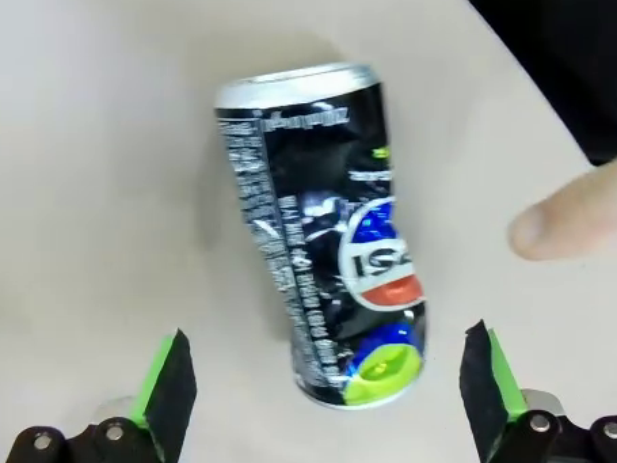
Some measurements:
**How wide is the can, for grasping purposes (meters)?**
Approx. 0.041 m

